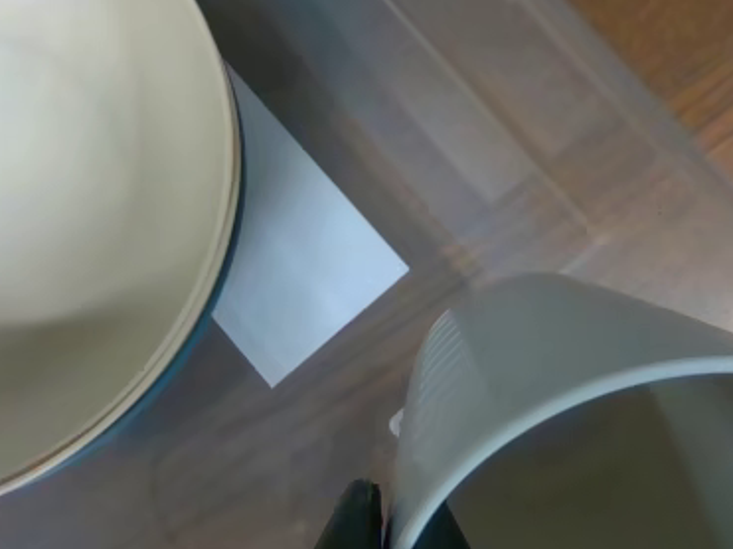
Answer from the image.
the spot at 30,93 depth (from camera): 24.1 cm
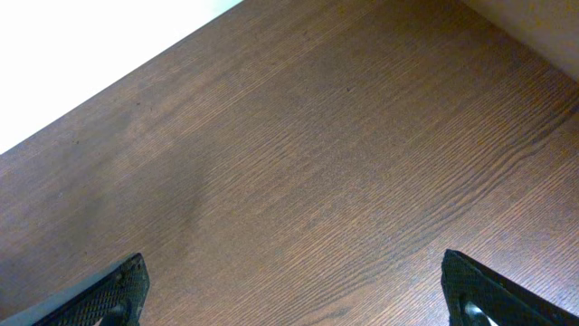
the spot at 437,263 depth (from camera): 29.3 cm
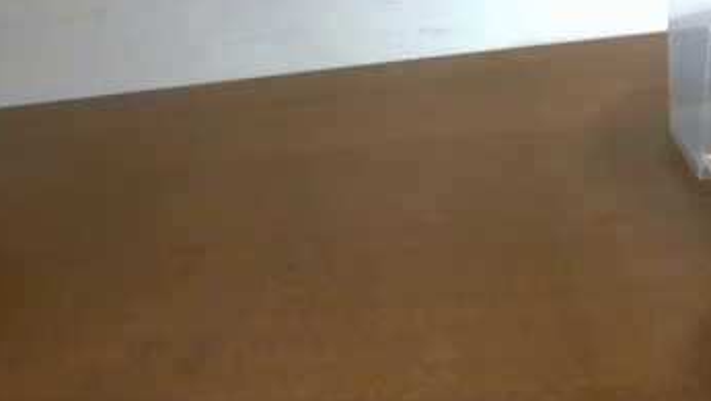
the spot at 323,112 depth (from camera): 54.7 cm
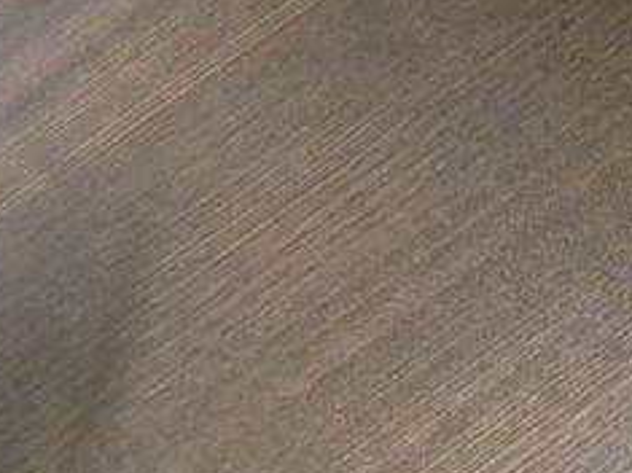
the spot at 143,111 depth (from camera): 39.0 cm
